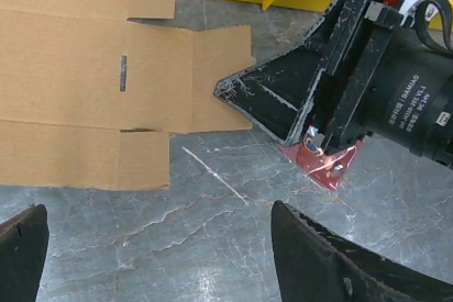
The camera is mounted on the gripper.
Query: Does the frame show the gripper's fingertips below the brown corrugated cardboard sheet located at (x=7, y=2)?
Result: Yes.
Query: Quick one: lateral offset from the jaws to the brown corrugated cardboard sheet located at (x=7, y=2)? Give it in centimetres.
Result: For the brown corrugated cardboard sheet: 11.7 cm to the left.
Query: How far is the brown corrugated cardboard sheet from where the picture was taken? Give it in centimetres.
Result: 33.0 cm.
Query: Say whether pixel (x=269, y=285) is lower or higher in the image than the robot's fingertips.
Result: In the image, pixel (x=269, y=285) appears lower than the robot's fingertips.
